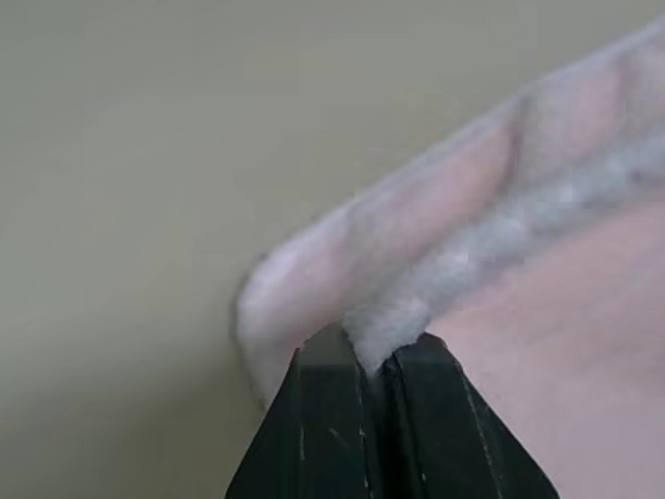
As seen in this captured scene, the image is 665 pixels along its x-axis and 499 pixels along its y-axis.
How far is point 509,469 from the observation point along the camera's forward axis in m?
0.07

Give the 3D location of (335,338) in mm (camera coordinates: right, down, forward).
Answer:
(0, 11, 85)

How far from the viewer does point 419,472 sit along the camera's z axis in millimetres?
65

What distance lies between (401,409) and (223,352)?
0.12 metres

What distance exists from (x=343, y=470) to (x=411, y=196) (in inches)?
5.42

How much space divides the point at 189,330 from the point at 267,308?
0.02 m

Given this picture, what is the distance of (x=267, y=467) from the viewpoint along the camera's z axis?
0.07 metres

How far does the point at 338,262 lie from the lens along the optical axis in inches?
7.25

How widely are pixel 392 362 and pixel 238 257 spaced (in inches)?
5.08

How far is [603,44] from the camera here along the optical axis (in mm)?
244

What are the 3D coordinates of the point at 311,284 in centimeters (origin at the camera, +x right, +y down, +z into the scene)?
(-0.6, 1.0, 18.2)

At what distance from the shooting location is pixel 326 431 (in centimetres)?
6.8

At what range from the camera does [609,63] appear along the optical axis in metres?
0.23

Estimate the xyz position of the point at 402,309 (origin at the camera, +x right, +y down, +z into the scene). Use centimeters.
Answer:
(0.9, 0.8, 9.1)

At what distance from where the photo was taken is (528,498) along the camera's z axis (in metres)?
0.06

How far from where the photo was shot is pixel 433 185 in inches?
7.68
